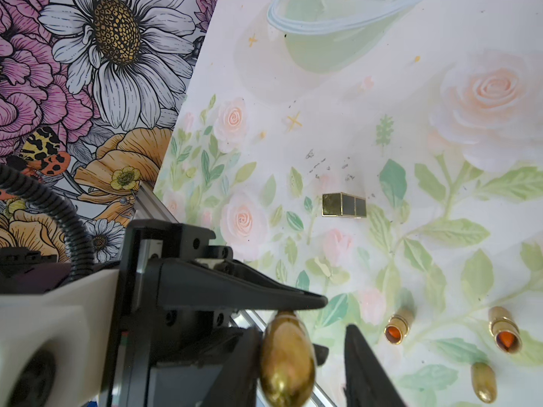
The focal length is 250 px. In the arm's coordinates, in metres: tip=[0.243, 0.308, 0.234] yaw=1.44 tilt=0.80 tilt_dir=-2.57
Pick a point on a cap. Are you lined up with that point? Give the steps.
Cap: pixel (287, 357)
Where the gripper would land if it went straight down: (416, 261)
Error right in the image ≈ 0.004 m
Error up in the image ≈ 0.000 m
Image right, in the arm's axes = (cos(yaw), sin(yaw)) = (cos(1.44), sin(1.44)) = (0.130, 0.991)
Image up, in the arm's axes = (-sin(yaw), cos(yaw)) = (-0.991, 0.130)
Move = error right * image right + error up * image up = 0.004 * (0.130, 0.991) + 0.000 * (-0.991, 0.130) = (0.001, 0.004) m
New position = tip + move = (0.243, 0.308) + (0.001, 0.004) = (0.244, 0.312) m
Distance to move = sqrt(0.001^2 + 0.004^2) = 0.004 m
Lined up (within 0.02 m)? 0.004 < 0.02, so yes
